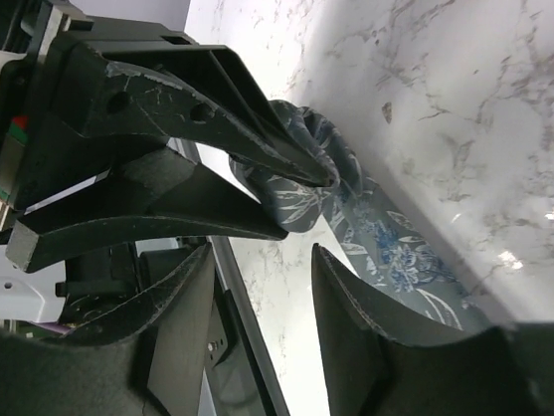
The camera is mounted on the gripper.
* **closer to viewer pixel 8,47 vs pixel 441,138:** pixel 8,47
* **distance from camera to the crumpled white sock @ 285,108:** not in frame
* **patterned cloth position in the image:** 299,194
